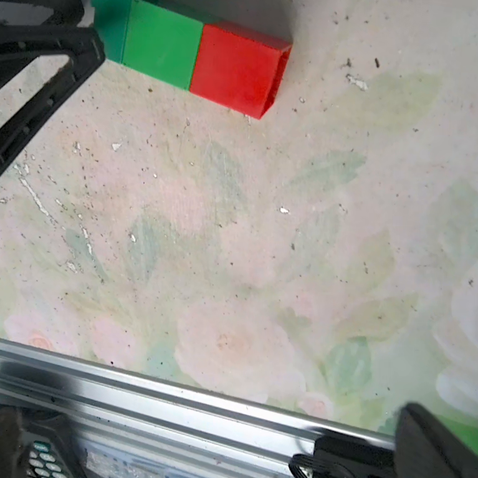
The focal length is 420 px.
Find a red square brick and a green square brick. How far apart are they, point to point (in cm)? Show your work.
Red square brick: at (240, 55), depth ≈ 19.6 cm
Green square brick: at (162, 32), depth ≈ 20.6 cm
Difference in the image plane ≈ 4.0 cm
Depth difference = 20.6 - 19.6 = 1.0 cm
Total distance = sqrt(difference in the image plane^2 + depth difference^2) = sqrt(4.0^2 + 1.0^2) = 4.1 cm
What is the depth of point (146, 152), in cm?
27.1
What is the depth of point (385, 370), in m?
0.27
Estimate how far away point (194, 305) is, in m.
0.30
